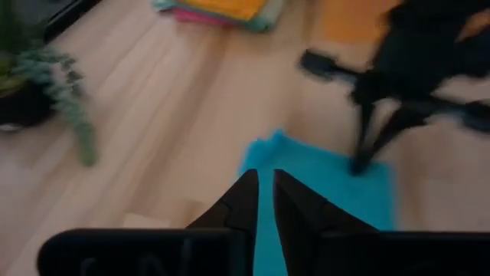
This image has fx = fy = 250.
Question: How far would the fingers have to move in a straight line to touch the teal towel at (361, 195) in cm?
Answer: Something like 16.9 centimeters.

